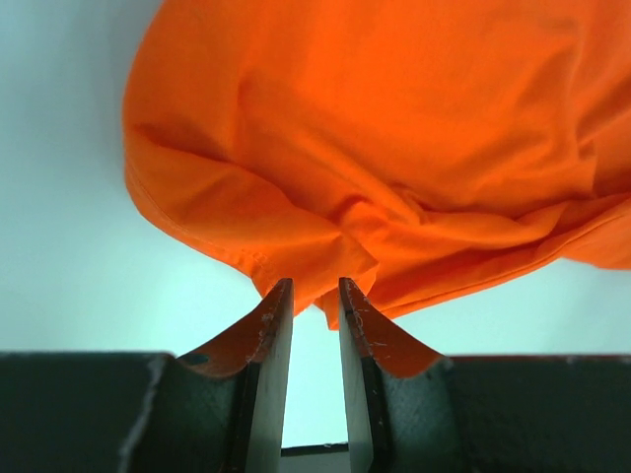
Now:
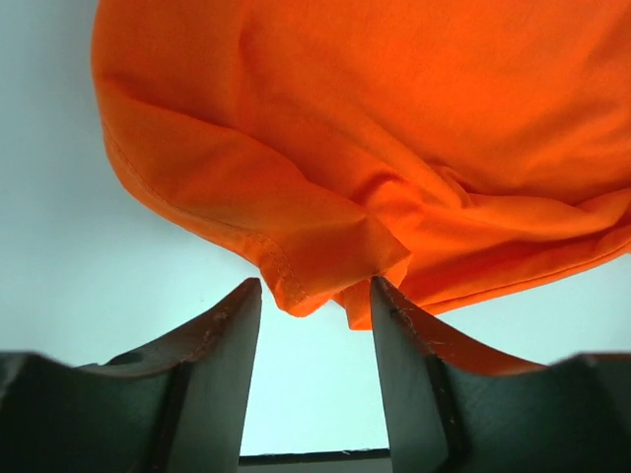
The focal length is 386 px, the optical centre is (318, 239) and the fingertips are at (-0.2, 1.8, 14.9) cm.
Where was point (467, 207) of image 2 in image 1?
[424, 223]
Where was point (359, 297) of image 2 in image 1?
[337, 299]
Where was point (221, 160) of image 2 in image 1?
[223, 189]
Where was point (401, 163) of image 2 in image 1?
[369, 187]
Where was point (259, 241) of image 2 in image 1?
[252, 255]
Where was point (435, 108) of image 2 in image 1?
[396, 142]
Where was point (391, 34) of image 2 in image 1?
[358, 86]
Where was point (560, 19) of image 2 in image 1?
[495, 70]
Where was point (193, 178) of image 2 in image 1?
[199, 205]
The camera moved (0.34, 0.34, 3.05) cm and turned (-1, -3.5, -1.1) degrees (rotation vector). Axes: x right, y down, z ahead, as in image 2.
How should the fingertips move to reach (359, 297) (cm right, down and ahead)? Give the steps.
Same point in image 1: (337, 299)
Lens distortion: small
Corrected for the turn = (337, 299) rotated by (1, 3.5, 1.1) degrees = (360, 293)
Shift in y = 293 − 297 = -4 px, too small to triangulate
Depth by eye ≈ 17.4 cm
Right of the camera = (x − centre x) × depth / focal length = (359 − 318) × 17.4 / 386 = 1.8 cm
Down from the camera = (y − centre y) × depth / focal length = (297 − 239) × 17.4 / 386 = 2.6 cm
Offset = (right, down, depth) − fingertips = (1.8, 2.6, 17.4) − (-0.2, 1.8, 14.9) = (2.0, 0.8, 2.5) cm
If I closed now, would that point be between the fingertips? no
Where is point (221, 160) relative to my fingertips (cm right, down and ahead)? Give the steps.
Same point in image 1: (223, 189)
Lens distortion: small
Corrected for the turn = (223, 189) rotated by (1, 3.5, 1.1) degrees = (248, 181)
Shift in x = 248 − 221 = 27 px
Pixels from centre = 248 − 318 = -70 px
Depth = (focal length × move right − pixels from centre × move ahead) / shift = (386 × 0.34 − (-70) × 3.05) / 27 = (131.24 − (-213.5)) / 27 = 344.74 / 27 = 12.8 cm
Right of the camera = (x − centre x) × depth / focal length = (221 − 318) × 12.8 / 386 = -3.2 cm
Down from the camera = (y − centre y) × depth / focal length = (160 − 239) × 12.8 / 386 = -2.6 cm
Offset = (right, down, depth) − fingertips = (-3.2, -2.6, 12.8) − (-0.2, 1.8, 14.9) = (-3.0, -4.4, -2.1) cm
If I closed now, would that point be between the fingertips? no
